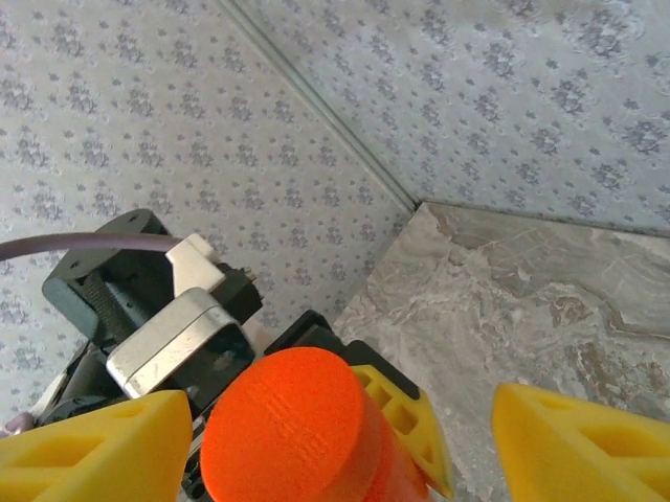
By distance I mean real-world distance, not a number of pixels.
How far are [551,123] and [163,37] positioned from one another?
0.63 metres

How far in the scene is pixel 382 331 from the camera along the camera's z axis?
2.521 ft

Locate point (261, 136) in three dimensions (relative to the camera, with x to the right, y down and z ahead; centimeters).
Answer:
(-14.8, -22.7, 80.5)

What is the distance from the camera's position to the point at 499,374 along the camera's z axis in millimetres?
557

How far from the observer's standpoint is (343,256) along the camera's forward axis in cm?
94.7

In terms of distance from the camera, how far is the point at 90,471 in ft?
0.20

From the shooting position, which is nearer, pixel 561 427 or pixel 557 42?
pixel 561 427

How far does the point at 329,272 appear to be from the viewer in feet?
3.08

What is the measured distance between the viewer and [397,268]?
0.85 m

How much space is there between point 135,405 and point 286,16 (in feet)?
2.39

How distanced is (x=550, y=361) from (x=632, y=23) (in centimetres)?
38.0

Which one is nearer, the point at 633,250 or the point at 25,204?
the point at 633,250

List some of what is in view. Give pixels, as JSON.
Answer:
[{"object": "cap", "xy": [292, 414]}]

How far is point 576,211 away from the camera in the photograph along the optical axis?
609 mm

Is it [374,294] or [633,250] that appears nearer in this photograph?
[633,250]

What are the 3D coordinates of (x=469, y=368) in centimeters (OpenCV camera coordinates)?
(19.4, 17.1, 59.4)

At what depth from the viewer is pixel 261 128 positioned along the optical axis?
80.2 cm

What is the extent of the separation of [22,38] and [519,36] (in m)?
0.70
